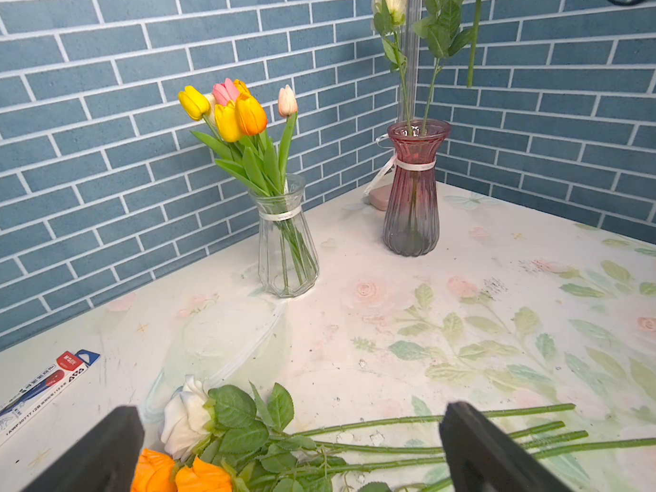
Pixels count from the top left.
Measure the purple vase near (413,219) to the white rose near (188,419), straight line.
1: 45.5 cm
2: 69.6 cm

1

